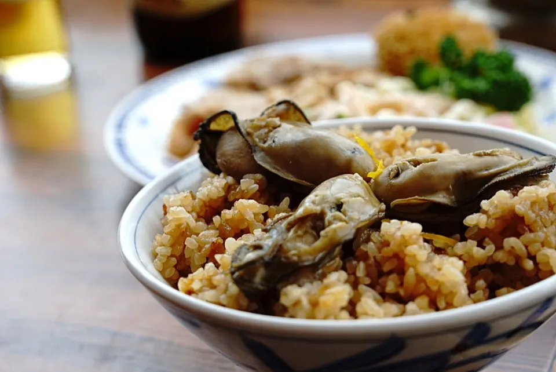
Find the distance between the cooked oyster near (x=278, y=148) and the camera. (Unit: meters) Somewhere near 0.268 meters.
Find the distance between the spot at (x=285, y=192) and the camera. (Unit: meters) Somewhere near 0.271 meters.
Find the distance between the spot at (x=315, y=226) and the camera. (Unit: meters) Somewhere near 0.250 meters.
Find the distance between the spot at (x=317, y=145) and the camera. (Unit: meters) Somewhere near 0.266 meters.
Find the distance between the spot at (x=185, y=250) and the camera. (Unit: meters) Somewhere near 0.262 meters.
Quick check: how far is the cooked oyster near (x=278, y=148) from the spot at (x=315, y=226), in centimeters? Somewhere around 2.9 centimeters.
